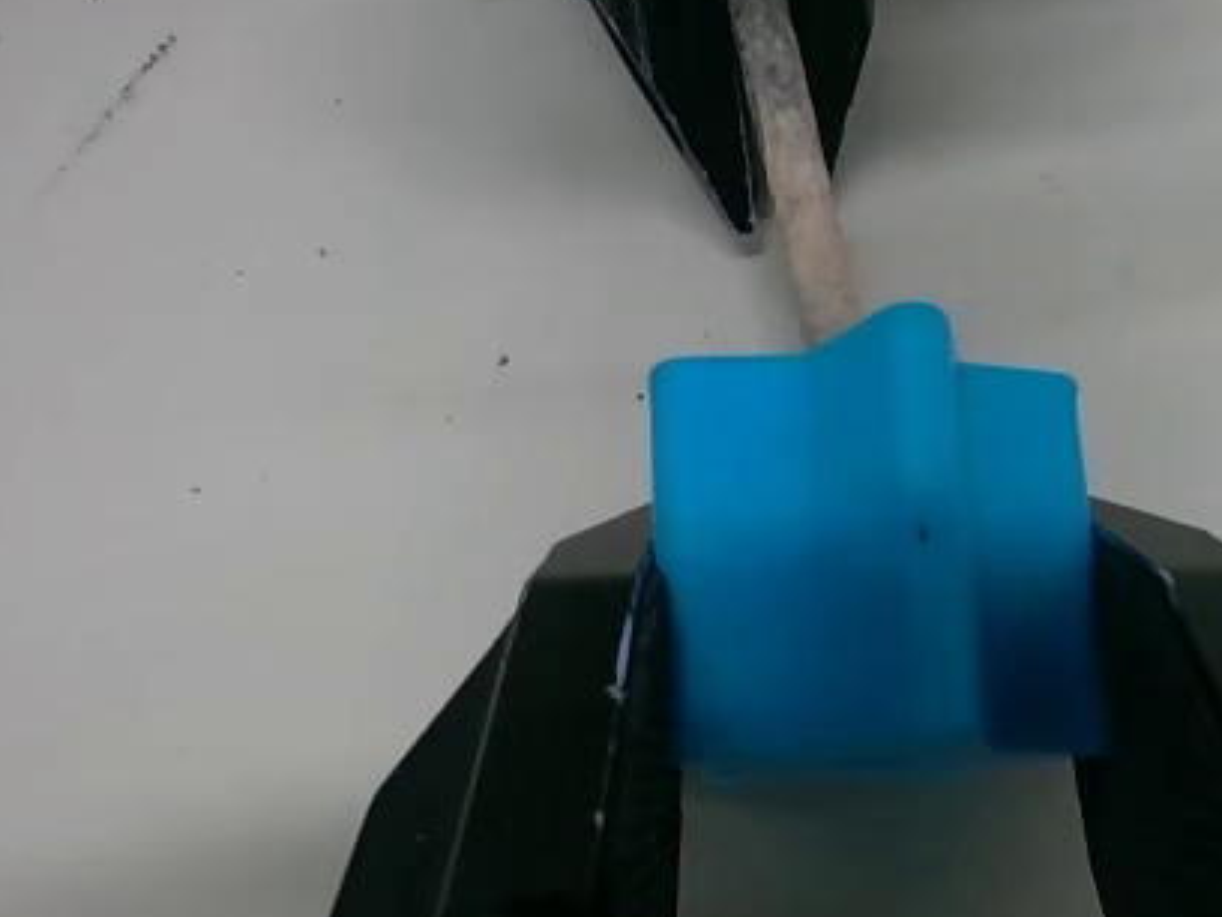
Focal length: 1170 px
* **gripper opening for the bright blue block:** 3.0 centimetres
